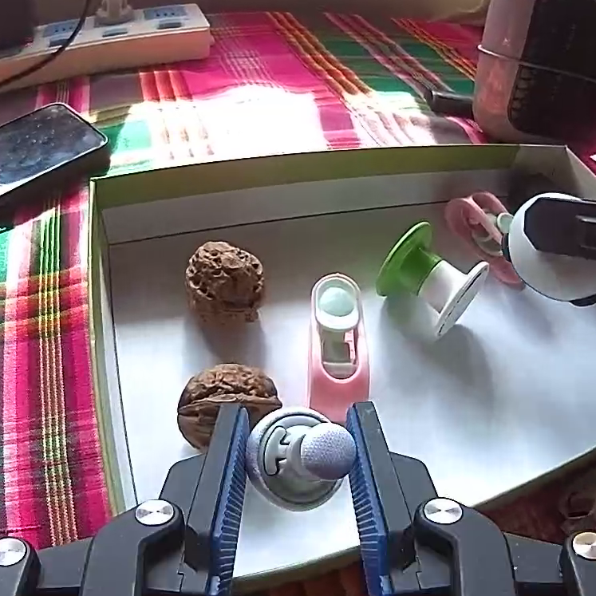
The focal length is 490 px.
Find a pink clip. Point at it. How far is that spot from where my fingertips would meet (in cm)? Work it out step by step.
Where the fingertips would meet: at (293, 421), depth ≈ 13.1 cm
Pink clip: at (336, 354), depth ≈ 15.0 cm
Ahead = object depth − fingertip depth = 15.0 − 13.1 = 1.9 cm
Right of the fingertips ≈ 1.3 cm
Down from the fingertips ≈ -1.6 cm
Distance = √(ahead² + right² + down²) = √(1.9² + 1.3² + (-1.6)²) = 2.8 cm
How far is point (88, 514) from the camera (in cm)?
12.8
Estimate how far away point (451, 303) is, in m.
0.16
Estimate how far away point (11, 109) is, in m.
0.28
